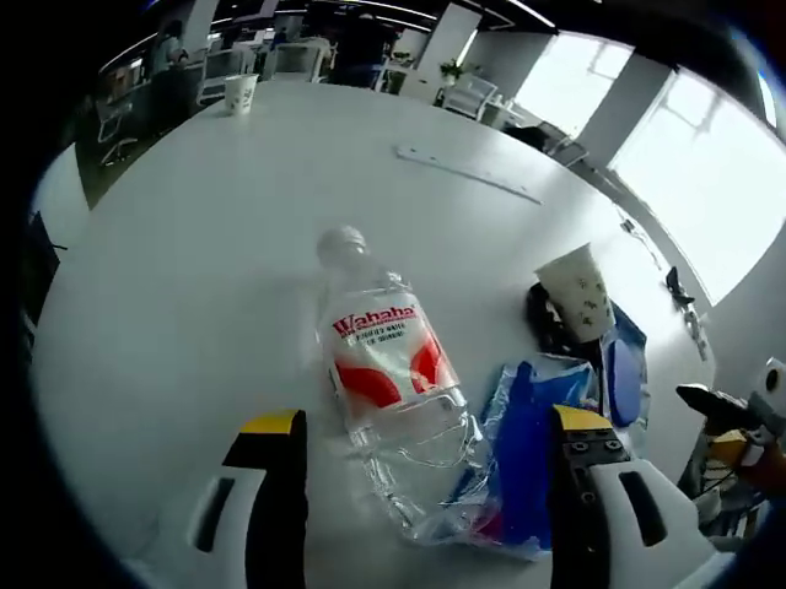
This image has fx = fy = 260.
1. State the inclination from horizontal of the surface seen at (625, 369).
3 degrees
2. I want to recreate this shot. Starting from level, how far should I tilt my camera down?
50 degrees
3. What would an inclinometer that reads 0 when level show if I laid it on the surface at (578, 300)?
75 degrees
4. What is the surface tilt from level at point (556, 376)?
42 degrees
